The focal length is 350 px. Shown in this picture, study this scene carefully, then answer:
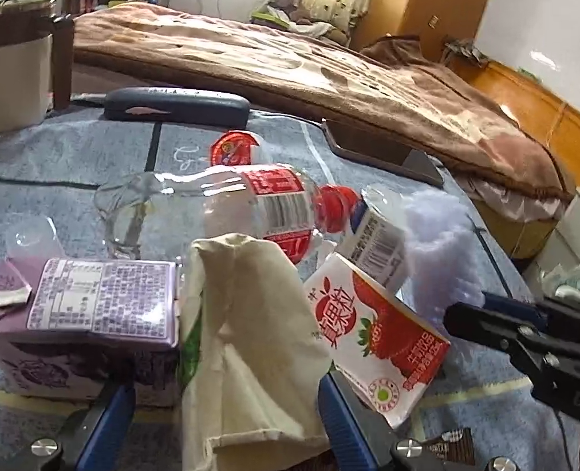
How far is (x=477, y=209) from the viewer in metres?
0.874

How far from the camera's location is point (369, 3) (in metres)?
2.260

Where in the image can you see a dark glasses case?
(173,104)

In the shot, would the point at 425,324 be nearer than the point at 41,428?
No

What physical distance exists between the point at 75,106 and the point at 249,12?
256.7 cm

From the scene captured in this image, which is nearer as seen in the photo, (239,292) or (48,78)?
(239,292)

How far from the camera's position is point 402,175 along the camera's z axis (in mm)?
394

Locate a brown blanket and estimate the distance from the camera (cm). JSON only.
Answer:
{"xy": [288, 58], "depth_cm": 106.2}

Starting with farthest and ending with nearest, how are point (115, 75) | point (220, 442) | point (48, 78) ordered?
point (115, 75), point (48, 78), point (220, 442)

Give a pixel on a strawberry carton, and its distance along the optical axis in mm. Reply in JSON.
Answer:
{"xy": [379, 333], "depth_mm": 147}

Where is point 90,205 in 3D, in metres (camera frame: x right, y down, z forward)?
(-0.130, -0.023, 0.206)

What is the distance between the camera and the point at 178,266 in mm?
121

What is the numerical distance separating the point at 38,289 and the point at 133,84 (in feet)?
1.970

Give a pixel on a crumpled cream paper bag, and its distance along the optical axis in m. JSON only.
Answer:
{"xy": [253, 350], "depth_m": 0.118}

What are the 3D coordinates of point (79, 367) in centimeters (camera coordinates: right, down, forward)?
(-7.1, 4.4, 9.8)

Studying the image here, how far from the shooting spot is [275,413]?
0.358 ft

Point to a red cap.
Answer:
(336, 208)

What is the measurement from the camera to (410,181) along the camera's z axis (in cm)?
38.9

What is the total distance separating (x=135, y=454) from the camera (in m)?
0.107

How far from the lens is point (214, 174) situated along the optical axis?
16.7 cm

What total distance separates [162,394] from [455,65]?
2.420 meters

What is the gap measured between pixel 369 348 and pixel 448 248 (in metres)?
0.055

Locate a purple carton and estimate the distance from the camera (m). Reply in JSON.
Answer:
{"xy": [82, 316], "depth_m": 0.093}
